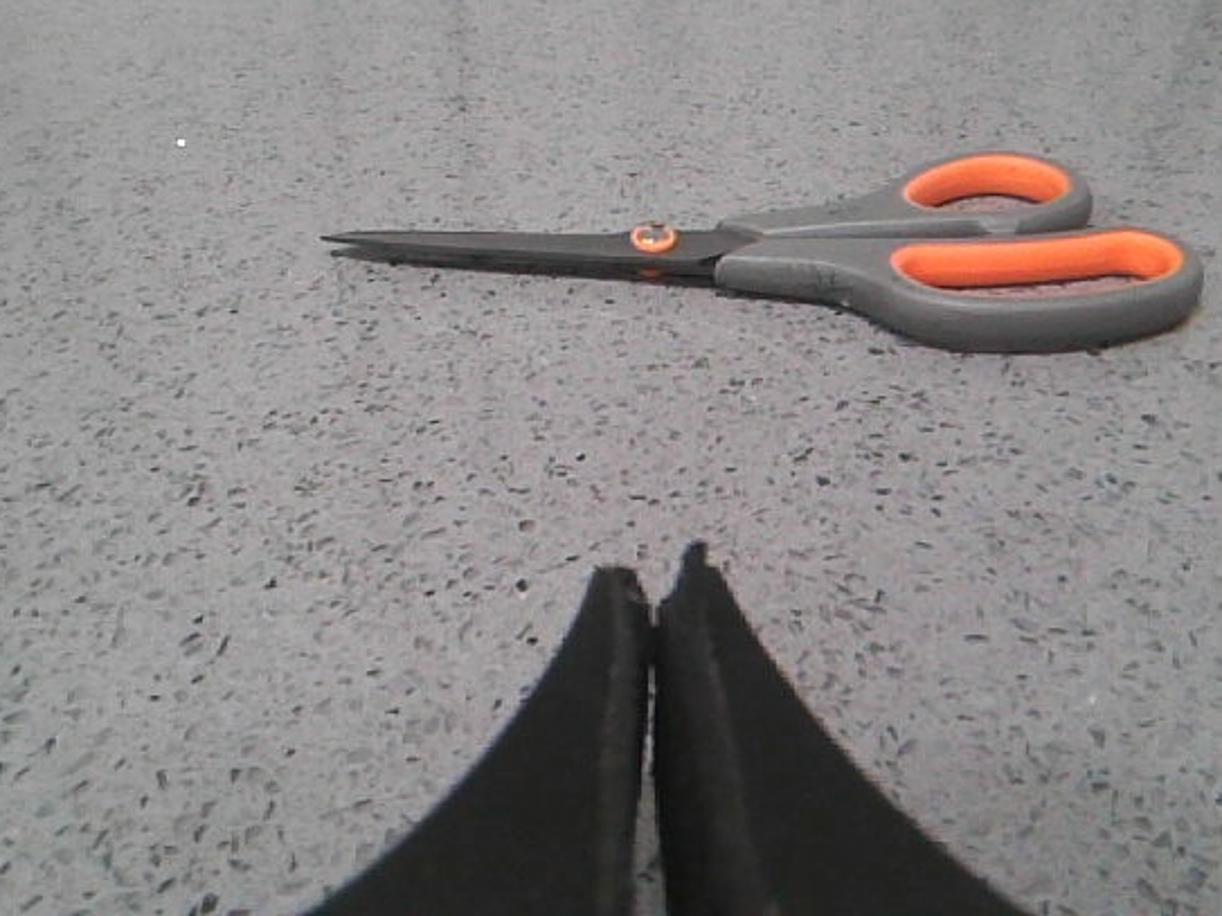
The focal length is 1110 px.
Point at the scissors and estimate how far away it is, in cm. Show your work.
Location: (957, 273)
Edges: (345, 250), (1191, 250)
Apparent size = 1191 - 345 = 846 px
Real size ≈ 19.5 cm
Depth = focal length * real size / apparent size = 1110 * 19.5 / 846 = 25.6 cm
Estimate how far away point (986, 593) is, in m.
0.18
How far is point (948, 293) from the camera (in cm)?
23.3
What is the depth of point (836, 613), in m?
0.17
